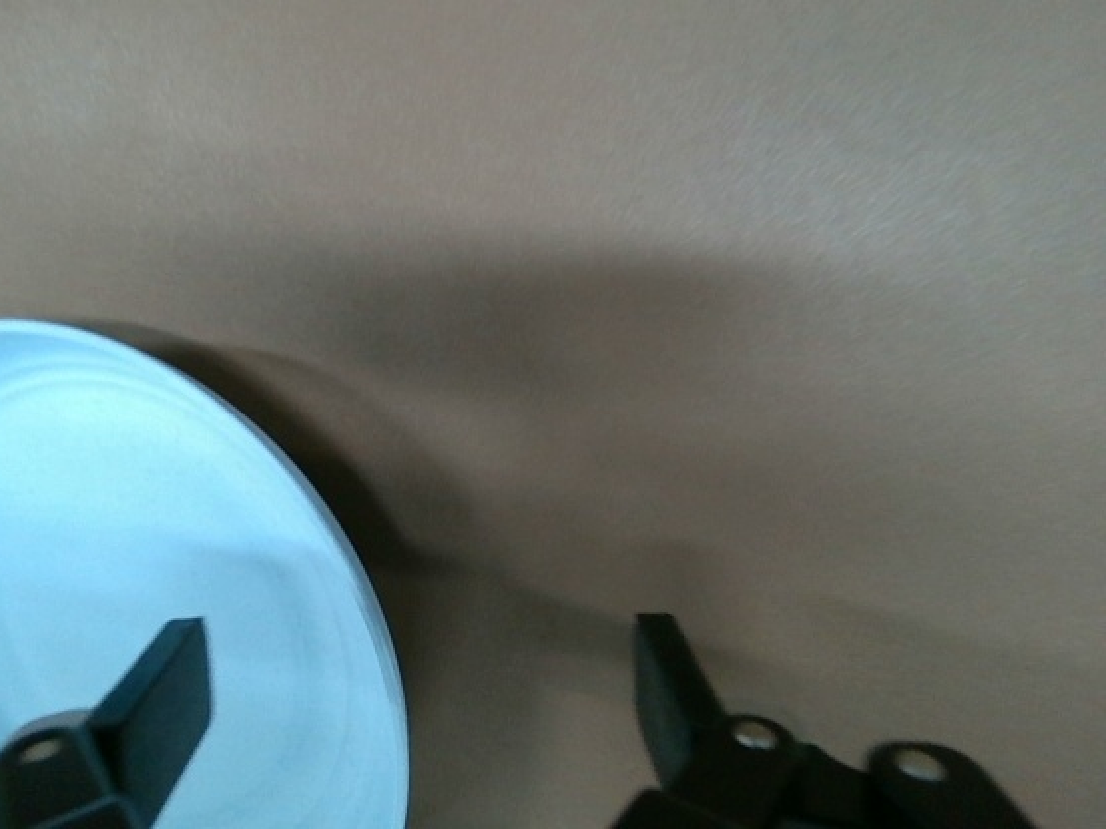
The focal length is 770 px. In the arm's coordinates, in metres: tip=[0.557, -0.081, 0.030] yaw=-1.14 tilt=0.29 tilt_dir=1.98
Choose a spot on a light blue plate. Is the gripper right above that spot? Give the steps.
Light blue plate: pixel (44, 495)
Going straight down, the gripper lands at: (472, 569)
Error right in the picture ~ -0.132 m
Error up in the picture ~ 0.011 m
Picture right, in the arm's axes = (cos(yaw), sin(yaw)) = (cos(-1.14), sin(-1.14)) = (0.418, -0.909)
Picture up, in the arm's axes = (-sin(yaw), cos(yaw)) = (0.909, 0.418)
Move = error right * picture right + error up * picture up = -0.132 * (0.418, -0.909) + 0.011 * (0.909, 0.418) = (-0.045, 0.125) m
Goal = tip + move = (0.557, -0.081) + (-0.045, 0.125) = (0.512, 0.044) m
Distance to move = sqrt((-0.045)**2 + 0.125**2) = 0.133 m
Lined up (within 0.02 m)? 0.133 >= 0.02, so no
